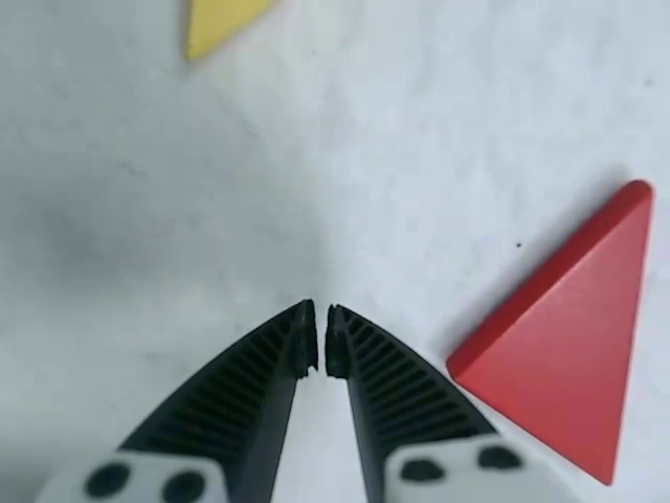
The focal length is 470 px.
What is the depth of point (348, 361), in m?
0.106
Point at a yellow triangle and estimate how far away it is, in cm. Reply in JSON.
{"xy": [221, 21], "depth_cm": 9.4}
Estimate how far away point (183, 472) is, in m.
0.072
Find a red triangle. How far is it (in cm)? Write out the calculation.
Location: (565, 357)
Edges: (490, 313), (634, 334)
Apparent span = sqrt((634 - 490)^2 + (334 - 313)^2) = 146 px
Actual span: about 3.6 cm
Distance = focal length * actual span / apparent span = 470 * 3.6 / 146 = 11.6 cm
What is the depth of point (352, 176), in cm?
11.2
